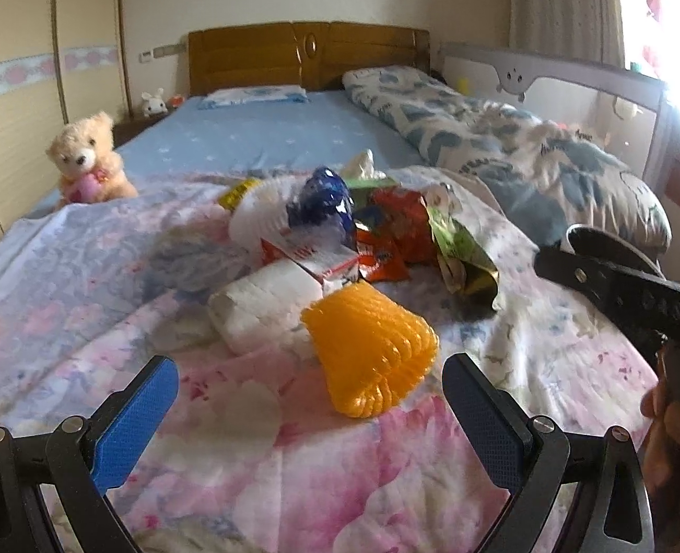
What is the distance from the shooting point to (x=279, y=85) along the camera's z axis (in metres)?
1.986

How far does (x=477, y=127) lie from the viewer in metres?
0.937

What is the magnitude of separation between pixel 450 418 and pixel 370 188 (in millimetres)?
261

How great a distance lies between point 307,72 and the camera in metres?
1.952

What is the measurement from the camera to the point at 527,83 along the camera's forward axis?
43.53 inches

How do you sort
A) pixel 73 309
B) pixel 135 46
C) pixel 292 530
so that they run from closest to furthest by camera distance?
1. pixel 292 530
2. pixel 73 309
3. pixel 135 46

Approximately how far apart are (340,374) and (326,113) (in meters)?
1.458

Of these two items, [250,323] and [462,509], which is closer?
[462,509]

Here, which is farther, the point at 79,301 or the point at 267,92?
the point at 267,92

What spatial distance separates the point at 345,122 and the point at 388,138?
292mm

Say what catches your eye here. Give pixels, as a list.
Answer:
- orange foam net [367,350]

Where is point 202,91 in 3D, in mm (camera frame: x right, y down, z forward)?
(-984, -1363, 1930)

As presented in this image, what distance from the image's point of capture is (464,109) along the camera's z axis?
1133 millimetres

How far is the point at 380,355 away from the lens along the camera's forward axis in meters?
0.164

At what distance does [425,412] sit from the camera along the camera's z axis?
0.188 meters

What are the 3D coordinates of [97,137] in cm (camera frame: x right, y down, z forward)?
(-42.8, -24.8, 41.5)

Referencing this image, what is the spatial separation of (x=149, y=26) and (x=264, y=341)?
9.021 ft

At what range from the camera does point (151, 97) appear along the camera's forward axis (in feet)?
5.766
